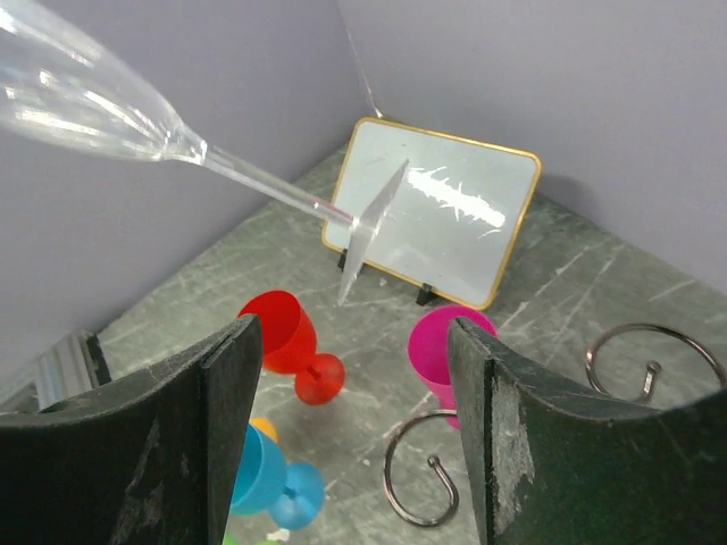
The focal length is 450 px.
When the surface at <325, 425> and the surface at <94, 190> are compared by distance to the camera, the closer is the surface at <325, 425>.
The surface at <281, 148> has a depth from the camera of 867 millimeters.
Relative to the camera, the surface at <32, 517> sits at a depth of 50 millimeters.
Looking through the camera, the surface at <84, 277> is about 774 millimeters away.
In this image, the surface at <668, 387> is behind the surface at <484, 487> by roughly 383 millimeters.
